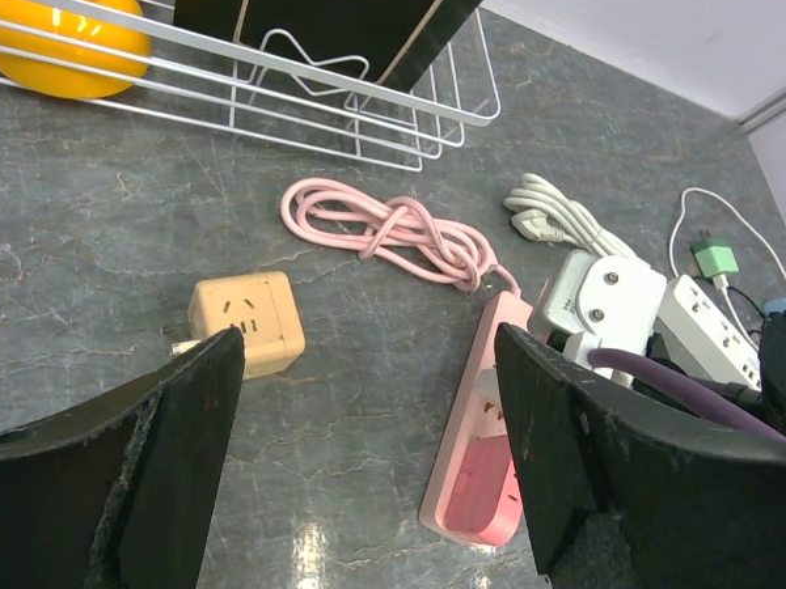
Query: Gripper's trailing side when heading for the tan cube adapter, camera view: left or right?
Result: Right.
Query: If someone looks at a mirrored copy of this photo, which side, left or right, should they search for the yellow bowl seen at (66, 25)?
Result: Right.
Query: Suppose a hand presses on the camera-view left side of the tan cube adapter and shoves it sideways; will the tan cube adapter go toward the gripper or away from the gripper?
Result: Toward the gripper.
